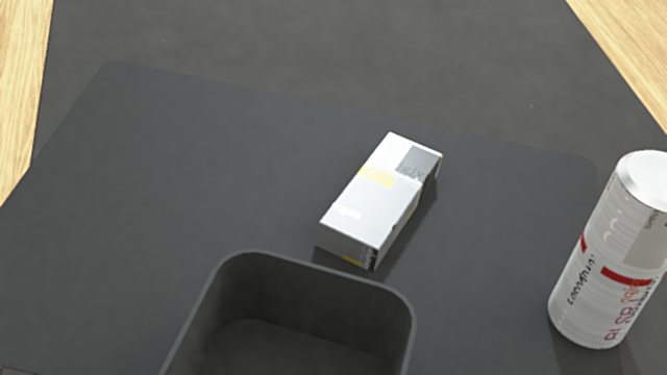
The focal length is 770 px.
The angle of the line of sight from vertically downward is 47 deg.
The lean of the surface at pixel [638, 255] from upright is 0 deg.
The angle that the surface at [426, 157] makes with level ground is 0 deg.
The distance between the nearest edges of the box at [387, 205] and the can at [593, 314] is 4.5in.
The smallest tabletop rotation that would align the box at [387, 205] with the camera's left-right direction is 63 deg.
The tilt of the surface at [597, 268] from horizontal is 90 deg.
